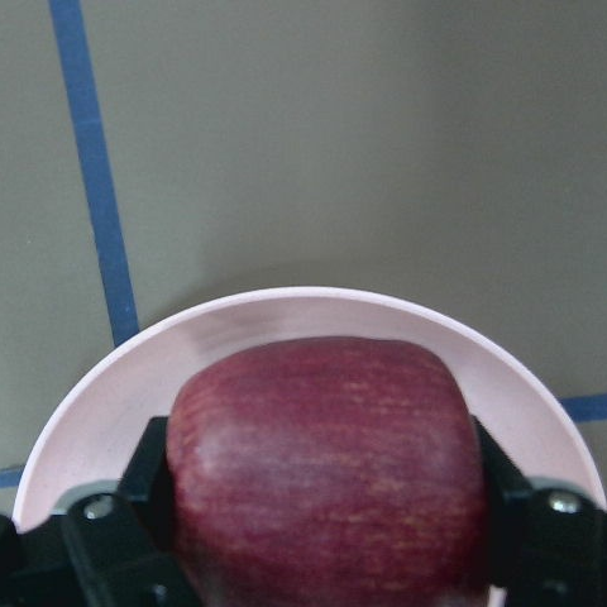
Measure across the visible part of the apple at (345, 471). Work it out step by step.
Physical size ≈ 6.4 cm
Endpoints: (171, 471), (482, 471)
Size in the image = 482 - 171 = 311 px
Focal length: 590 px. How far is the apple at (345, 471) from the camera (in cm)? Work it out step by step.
Distance from the camera = focal length * physical size / size in the image = 590 * 6.4 / 311 = 12.1 cm
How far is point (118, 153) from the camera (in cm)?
19.9
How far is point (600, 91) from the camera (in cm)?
19.1
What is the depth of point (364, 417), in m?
0.116
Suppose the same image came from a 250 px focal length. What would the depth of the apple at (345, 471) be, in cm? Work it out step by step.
Distance from the camera = focal length * physical size / size in the image = 250 * 6.4 / 311 = 5.1 cm
